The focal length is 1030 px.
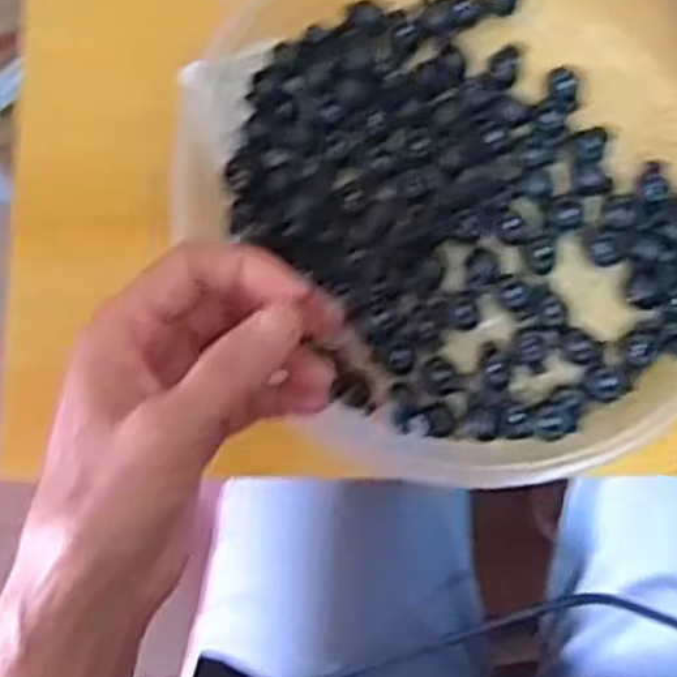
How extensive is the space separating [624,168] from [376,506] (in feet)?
0.62

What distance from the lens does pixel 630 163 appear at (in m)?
0.42

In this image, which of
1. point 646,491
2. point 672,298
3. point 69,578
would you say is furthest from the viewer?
point 646,491

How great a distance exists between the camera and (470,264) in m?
0.42

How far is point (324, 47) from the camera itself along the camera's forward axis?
0.43 metres

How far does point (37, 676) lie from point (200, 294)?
12.5 centimetres

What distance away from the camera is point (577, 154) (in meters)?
0.42

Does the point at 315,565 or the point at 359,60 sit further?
the point at 315,565

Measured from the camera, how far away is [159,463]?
1.007 feet

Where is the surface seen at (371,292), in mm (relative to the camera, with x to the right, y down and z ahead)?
(13, -18, 416)

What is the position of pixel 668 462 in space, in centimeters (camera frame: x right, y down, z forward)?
(13.1, 4.9, 41.1)

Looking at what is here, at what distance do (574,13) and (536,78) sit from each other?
0.03 metres

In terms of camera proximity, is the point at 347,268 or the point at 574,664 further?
the point at 574,664

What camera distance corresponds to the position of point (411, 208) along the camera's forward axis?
0.42 meters

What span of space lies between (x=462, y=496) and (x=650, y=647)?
0.365ft

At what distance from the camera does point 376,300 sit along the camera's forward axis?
0.42 metres

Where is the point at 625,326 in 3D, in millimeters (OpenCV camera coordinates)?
(116, -5, 416)

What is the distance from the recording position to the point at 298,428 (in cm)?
40.7

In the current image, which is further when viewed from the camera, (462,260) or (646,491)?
(646,491)

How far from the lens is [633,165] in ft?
1.37

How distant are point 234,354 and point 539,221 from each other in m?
0.16

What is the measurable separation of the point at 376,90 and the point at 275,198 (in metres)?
0.06

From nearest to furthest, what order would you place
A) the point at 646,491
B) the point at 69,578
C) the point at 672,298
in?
the point at 69,578, the point at 672,298, the point at 646,491
